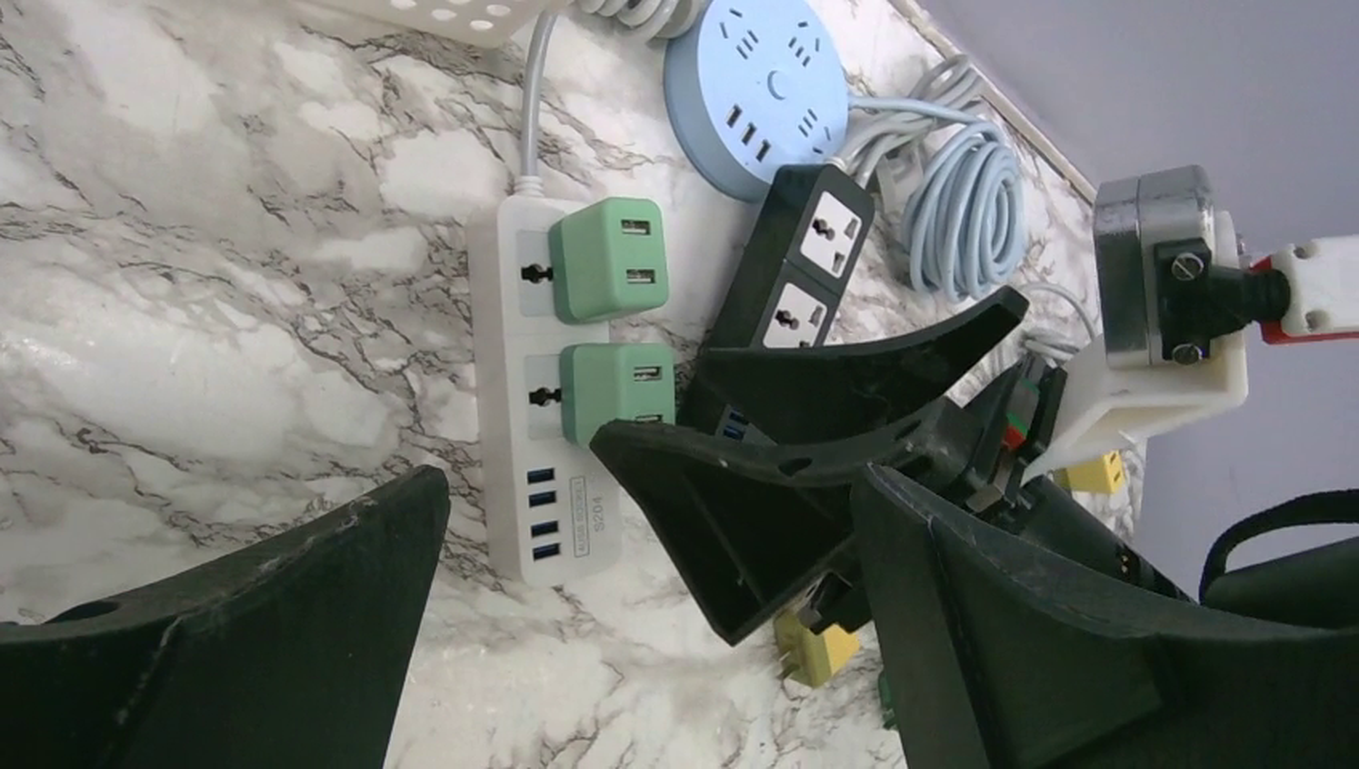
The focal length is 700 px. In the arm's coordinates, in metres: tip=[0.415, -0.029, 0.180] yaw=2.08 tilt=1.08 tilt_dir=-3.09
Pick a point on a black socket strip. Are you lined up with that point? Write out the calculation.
Black socket strip: at (808, 263)
Where the gripper would land if lowered straight down: (402, 452)
Gap right in the image ≈ 0.180 m
Gap up in the image ≈ 0.091 m
Image right, in the arm's axes = (cos(yaw), sin(yaw)) = (cos(2.08), sin(2.08)) = (-0.487, 0.873)
Image up, in the arm's axes = (-sin(yaw), cos(yaw)) = (-0.873, -0.487)
Move = gap right * image right + gap up * image up = 0.180 * (-0.487, 0.873) + 0.091 * (-0.873, -0.487) = (-0.167, 0.113) m
Goal = tip + move = (0.415, -0.029) + (-0.167, 0.113) = (0.248, 0.084) m
Distance to move = sqrt((-0.167)^2 + 0.113^2) = 0.202 m
Lined up (within 0.02 m)? 0.202 >= 0.02, so no
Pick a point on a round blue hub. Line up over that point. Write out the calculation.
Round blue hub: at (755, 74)
Where the gripper would land if lowered straight down: (402, 452)
Gap right in the image ≈ 0.162 m
Gap up in the image ≈ 0.189 m
Image right, in the arm's axes = (cos(yaw), sin(yaw)) = (cos(2.08), sin(2.08)) = (-0.487, 0.873)
Image up, in the arm's axes = (-sin(yaw), cos(yaw)) = (-0.873, -0.487)
Move = gap right * image right + gap up * image up = 0.162 * (-0.487, 0.873) + 0.189 * (-0.873, -0.487) = (-0.244, 0.049) m
Goal = tip + move = (0.415, -0.029) + (-0.244, 0.049) = (0.171, 0.020) m
Distance to move = sqrt((-0.244)^2 + 0.049^2) = 0.249 m
Lined up already (within 0.02 m)? 0.249 >= 0.02, so no
